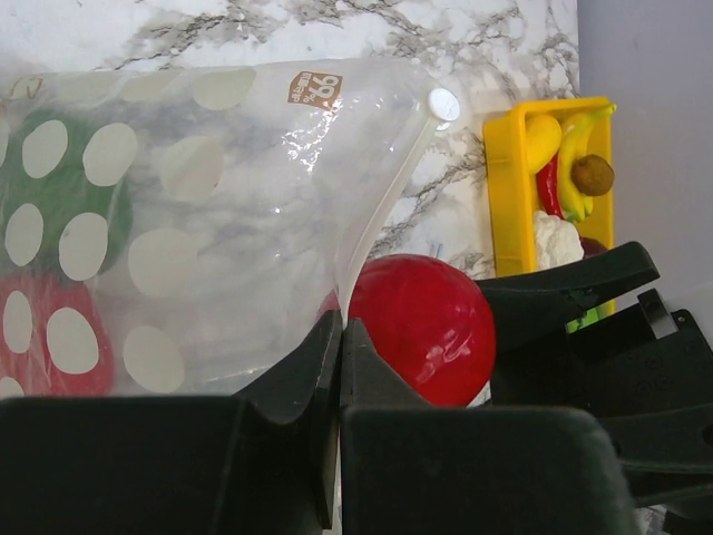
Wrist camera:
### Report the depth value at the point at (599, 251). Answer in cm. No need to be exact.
about 65 centimetres

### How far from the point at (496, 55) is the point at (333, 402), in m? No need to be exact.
about 0.59 metres

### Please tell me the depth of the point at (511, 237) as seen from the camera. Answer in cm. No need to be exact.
about 56 centimetres

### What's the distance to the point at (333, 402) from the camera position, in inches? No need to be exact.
about 3 inches

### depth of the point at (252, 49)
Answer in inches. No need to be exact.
about 14 inches

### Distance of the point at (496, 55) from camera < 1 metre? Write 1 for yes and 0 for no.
1

